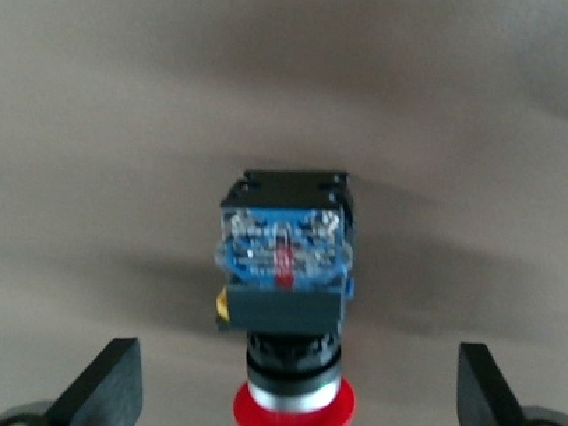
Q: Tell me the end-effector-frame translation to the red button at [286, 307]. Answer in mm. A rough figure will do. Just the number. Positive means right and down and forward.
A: -4, -20, -12
